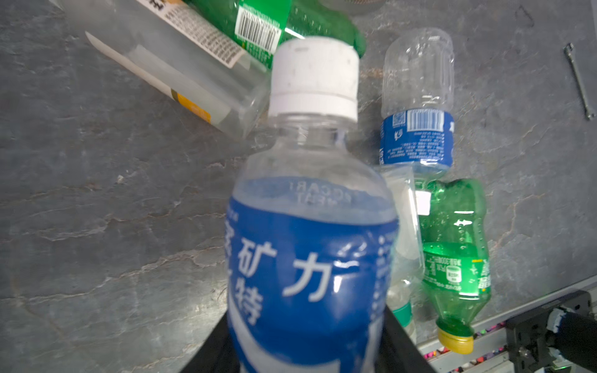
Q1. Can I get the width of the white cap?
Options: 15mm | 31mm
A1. 31mm

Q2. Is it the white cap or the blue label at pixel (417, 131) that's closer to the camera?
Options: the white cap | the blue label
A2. the white cap

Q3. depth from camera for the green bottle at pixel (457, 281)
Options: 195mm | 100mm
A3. 195mm

